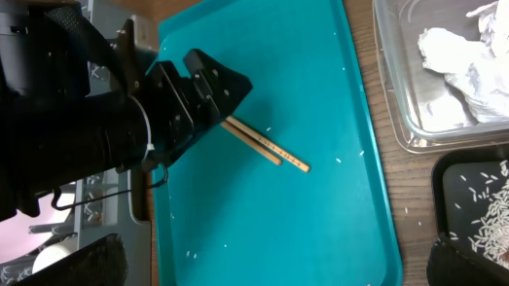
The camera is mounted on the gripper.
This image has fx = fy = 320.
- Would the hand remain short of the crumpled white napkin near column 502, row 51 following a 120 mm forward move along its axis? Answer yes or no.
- yes
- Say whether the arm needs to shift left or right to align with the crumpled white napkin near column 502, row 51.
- right
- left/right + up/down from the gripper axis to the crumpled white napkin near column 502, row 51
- right 188 mm, then up 28 mm
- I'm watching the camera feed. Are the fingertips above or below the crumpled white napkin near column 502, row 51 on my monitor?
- below
